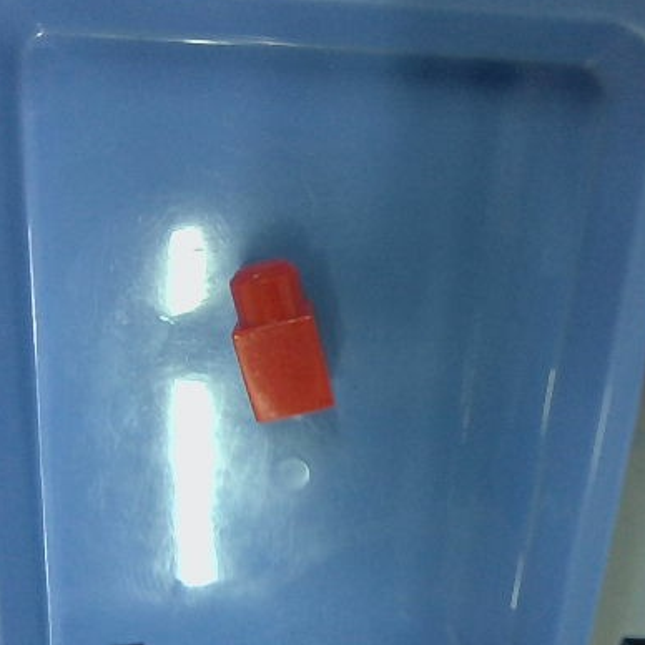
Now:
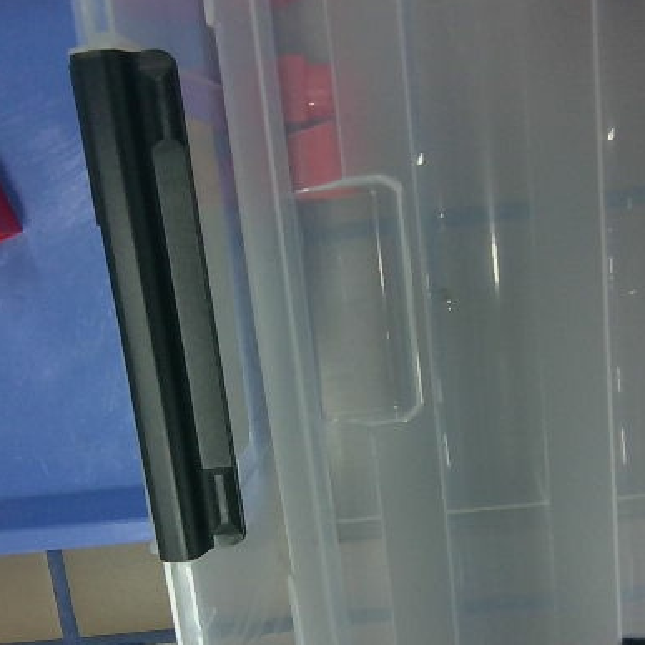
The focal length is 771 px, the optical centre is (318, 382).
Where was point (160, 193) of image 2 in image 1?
out of view
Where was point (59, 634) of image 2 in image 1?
out of view
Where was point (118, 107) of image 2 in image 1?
out of view
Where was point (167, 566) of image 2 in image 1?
out of view
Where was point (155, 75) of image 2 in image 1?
out of view
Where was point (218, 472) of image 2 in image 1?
out of view
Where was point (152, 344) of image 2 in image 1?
out of view
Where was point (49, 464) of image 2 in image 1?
out of view
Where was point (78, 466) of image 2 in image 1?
out of view
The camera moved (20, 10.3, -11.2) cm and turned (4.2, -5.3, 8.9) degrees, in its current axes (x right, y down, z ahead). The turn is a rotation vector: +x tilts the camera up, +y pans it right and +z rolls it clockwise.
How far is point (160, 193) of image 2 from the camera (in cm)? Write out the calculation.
Match in image 1: out of view, so can't triangulate
Depth ~ 25.8 cm
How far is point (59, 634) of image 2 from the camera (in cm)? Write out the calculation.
Match in image 1: out of view, so can't triangulate
Depth ~ 48.7 cm
